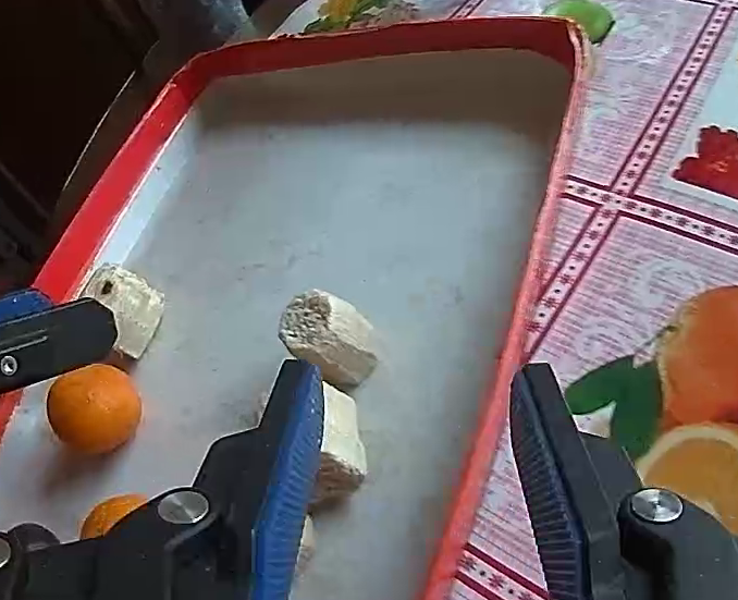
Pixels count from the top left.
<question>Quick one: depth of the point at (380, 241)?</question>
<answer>9.5in</answer>
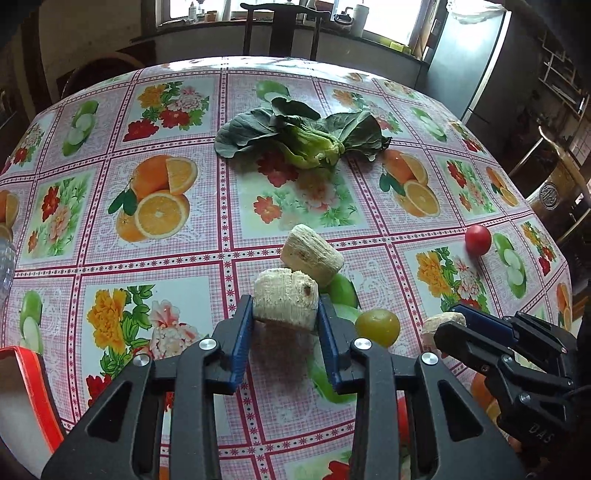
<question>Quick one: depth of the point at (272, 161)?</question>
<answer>7.6in</answer>
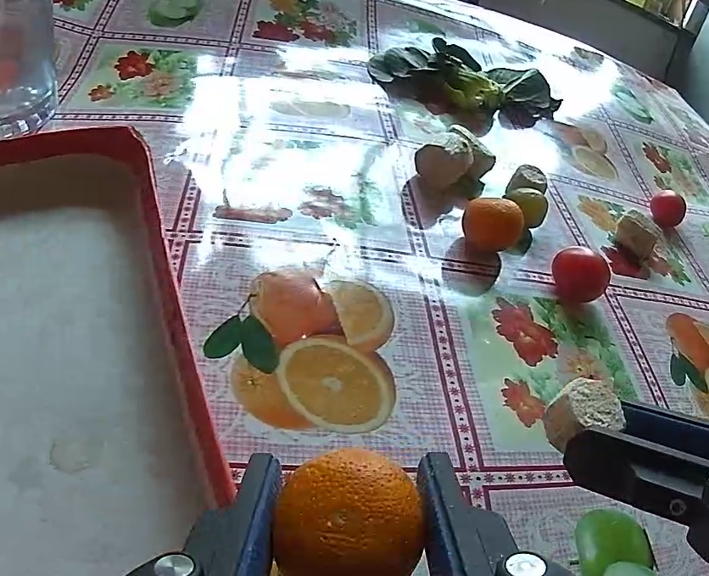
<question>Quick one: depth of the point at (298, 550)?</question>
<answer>3.8in</answer>
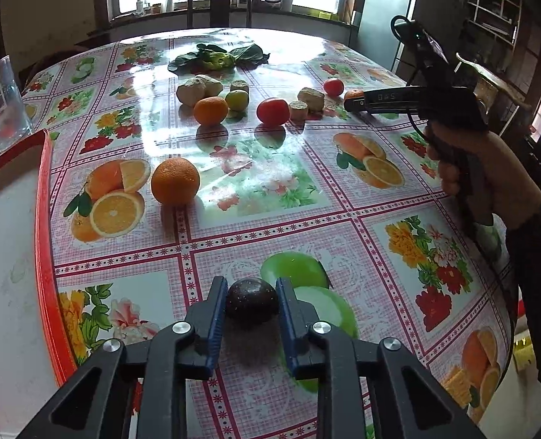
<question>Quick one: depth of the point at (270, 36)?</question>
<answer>17.5in</answer>
